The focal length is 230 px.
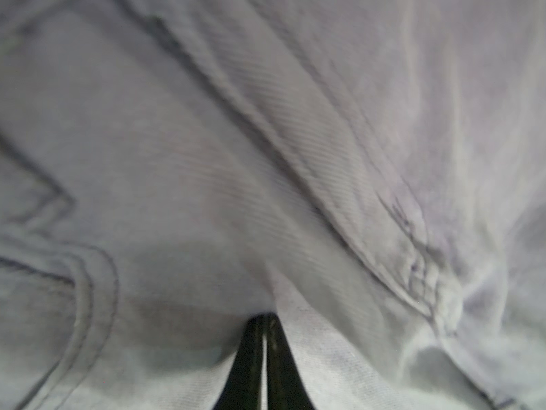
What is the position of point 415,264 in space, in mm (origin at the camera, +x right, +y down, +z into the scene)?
(63, 25, 104)

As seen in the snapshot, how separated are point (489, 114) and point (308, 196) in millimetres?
82

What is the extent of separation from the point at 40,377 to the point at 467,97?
17.5cm

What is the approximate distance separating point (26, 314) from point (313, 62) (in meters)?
0.12

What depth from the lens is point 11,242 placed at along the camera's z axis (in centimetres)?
6.2

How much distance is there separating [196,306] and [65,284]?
40mm

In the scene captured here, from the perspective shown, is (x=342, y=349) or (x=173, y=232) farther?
(x=342, y=349)

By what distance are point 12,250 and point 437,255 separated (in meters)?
0.15

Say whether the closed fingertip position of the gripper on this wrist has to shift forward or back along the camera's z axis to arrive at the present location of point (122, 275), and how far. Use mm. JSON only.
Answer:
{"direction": "back", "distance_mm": 22}

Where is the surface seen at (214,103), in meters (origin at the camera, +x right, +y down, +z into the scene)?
(-0.018, -0.030, 0.070)

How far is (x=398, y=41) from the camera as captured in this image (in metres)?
0.08

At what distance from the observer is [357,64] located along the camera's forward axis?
0.08 meters

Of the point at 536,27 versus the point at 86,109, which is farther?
the point at 536,27

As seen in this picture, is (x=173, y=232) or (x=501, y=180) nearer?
(x=173, y=232)

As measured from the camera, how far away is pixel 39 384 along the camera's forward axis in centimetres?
7.1

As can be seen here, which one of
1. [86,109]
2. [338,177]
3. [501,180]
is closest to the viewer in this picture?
[86,109]

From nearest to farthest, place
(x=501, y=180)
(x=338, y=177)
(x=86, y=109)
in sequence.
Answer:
(x=86, y=109)
(x=338, y=177)
(x=501, y=180)

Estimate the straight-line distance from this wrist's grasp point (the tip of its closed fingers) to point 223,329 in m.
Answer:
0.02

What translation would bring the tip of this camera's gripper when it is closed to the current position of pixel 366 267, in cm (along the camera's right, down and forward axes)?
(4.2, -2.4, 0.1)

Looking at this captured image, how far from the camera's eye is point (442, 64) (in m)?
0.08

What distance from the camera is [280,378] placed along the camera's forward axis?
2.50 inches

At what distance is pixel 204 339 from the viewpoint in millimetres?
85

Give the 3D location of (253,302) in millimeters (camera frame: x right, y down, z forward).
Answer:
(-8, 35, 88)

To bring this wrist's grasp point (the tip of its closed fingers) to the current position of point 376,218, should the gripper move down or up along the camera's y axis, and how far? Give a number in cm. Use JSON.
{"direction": "up", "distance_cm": 4.3}

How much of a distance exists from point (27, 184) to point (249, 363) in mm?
80

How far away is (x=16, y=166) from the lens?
2.34 inches

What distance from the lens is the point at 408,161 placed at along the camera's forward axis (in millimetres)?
91
